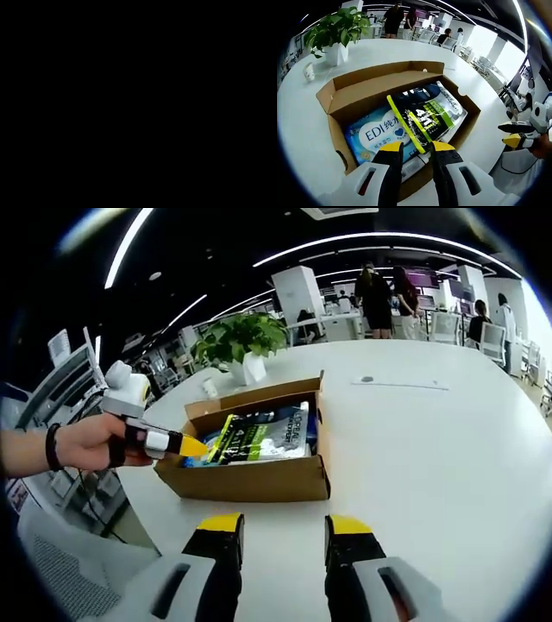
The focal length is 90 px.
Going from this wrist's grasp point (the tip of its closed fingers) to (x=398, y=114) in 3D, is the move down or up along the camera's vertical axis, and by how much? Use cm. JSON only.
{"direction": "up", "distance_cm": 2.9}

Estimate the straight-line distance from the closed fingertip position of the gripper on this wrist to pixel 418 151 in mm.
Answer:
45

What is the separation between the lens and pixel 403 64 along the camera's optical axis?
1.051 ft

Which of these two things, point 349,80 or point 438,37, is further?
point 438,37

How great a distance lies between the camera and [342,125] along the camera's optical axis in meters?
0.122

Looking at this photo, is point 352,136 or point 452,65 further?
point 452,65

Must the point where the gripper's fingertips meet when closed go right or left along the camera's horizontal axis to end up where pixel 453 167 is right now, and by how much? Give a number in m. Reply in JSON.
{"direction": "right", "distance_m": 0.028}

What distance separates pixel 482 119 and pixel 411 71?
35.3 cm

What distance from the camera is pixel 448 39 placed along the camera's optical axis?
2.189 metres

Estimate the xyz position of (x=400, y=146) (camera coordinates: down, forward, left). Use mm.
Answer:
(52, 95, 20)

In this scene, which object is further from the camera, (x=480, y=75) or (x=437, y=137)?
(x=480, y=75)

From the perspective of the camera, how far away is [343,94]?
158 mm

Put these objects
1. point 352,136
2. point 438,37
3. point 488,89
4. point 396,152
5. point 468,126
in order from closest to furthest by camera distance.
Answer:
point 396,152 < point 352,136 < point 468,126 < point 488,89 < point 438,37

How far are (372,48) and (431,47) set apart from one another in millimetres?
597

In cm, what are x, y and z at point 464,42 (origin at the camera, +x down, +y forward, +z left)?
(-366.2, 413.6, -286.9)

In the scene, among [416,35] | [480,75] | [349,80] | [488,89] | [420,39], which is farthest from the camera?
[416,35]

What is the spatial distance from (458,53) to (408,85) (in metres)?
4.465

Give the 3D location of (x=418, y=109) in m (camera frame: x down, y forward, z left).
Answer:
(0.014, 0.171, -0.002)

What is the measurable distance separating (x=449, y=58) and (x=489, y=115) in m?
0.591

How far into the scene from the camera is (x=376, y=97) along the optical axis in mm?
149

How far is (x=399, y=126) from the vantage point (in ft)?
0.520

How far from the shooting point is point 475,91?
459 mm

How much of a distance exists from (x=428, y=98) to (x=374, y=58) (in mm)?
387

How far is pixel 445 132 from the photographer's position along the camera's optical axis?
159 mm

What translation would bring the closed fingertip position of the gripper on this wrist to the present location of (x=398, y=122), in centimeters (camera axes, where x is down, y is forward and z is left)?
(-1.3, 3.8, 3.3)

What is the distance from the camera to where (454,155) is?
0.064 meters

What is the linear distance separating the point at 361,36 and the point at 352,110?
10.283 ft
